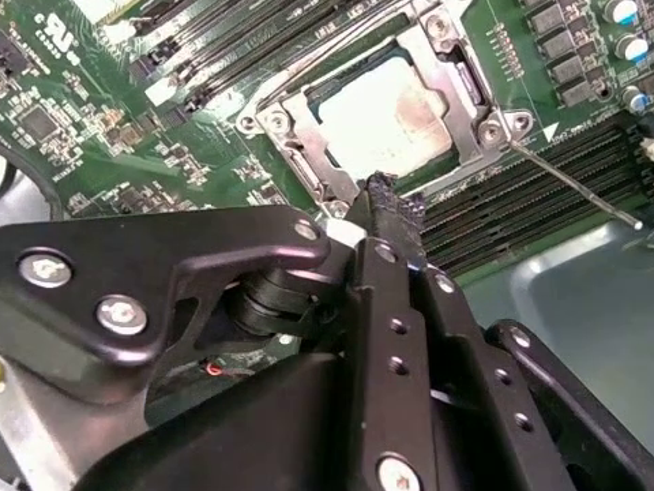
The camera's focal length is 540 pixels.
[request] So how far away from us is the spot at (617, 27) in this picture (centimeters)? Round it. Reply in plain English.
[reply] Roughly 19 centimetres.
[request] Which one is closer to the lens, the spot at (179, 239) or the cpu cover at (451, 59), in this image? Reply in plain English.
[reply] It's the spot at (179, 239).
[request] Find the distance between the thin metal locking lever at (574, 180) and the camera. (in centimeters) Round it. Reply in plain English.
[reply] 22 centimetres from the camera.
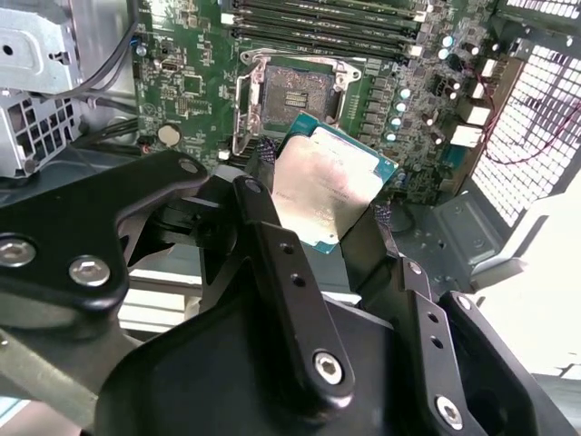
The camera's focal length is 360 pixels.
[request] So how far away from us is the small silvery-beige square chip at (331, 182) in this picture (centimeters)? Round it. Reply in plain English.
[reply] Roughly 14 centimetres.
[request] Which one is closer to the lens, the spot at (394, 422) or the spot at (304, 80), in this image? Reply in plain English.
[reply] It's the spot at (394, 422).
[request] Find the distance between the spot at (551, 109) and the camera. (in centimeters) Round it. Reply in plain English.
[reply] 23 centimetres from the camera.
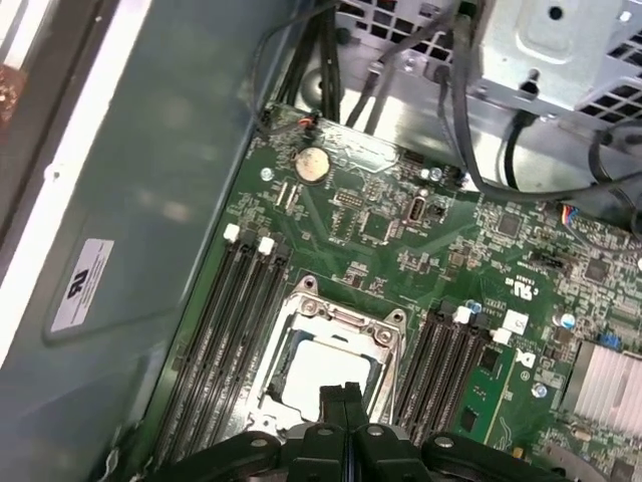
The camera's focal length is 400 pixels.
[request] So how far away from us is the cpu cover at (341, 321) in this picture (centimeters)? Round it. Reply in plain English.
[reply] Roughly 23 centimetres.
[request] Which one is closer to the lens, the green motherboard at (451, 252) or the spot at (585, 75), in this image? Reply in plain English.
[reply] It's the spot at (585, 75).
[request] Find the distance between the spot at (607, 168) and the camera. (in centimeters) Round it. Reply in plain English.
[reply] 25 centimetres from the camera.
